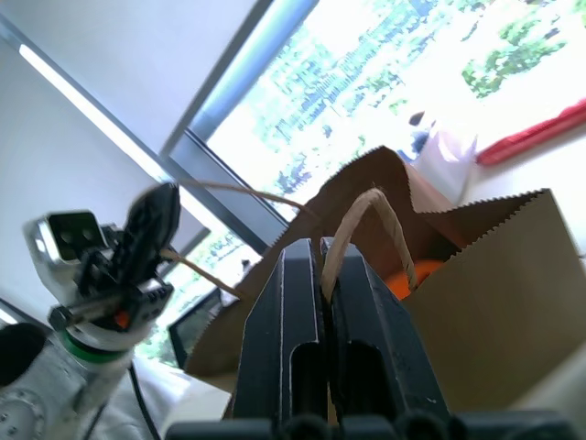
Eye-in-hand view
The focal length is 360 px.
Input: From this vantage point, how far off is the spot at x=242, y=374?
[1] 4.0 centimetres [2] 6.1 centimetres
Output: 2
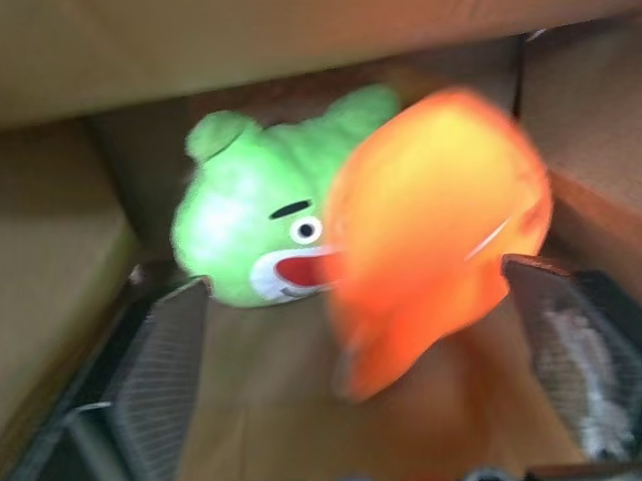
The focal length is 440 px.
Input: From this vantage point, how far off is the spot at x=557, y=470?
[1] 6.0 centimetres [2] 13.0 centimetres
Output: 1
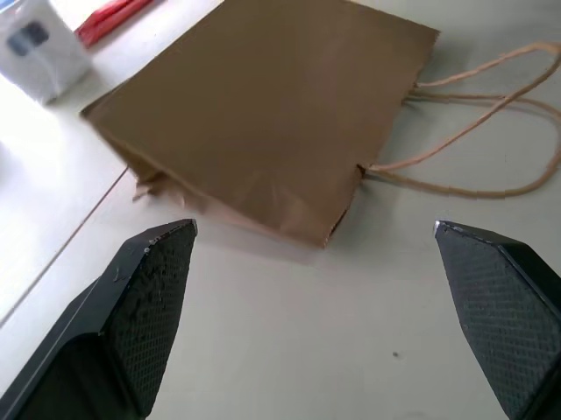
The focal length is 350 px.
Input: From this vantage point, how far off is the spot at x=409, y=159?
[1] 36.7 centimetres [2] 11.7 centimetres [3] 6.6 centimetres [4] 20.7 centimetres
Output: 4
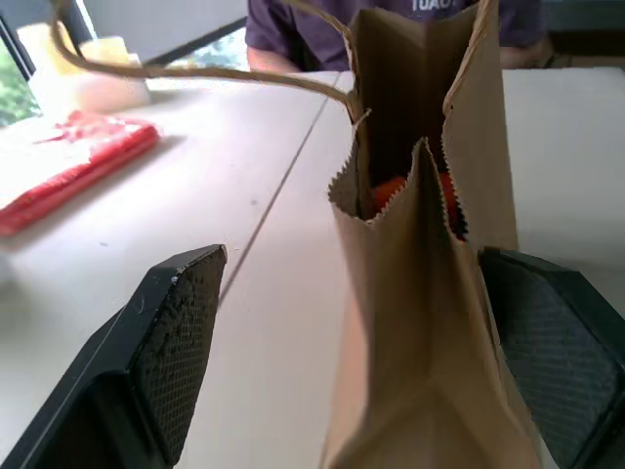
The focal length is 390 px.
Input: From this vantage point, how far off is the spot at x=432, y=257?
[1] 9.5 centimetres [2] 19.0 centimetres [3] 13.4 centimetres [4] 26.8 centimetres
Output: 1
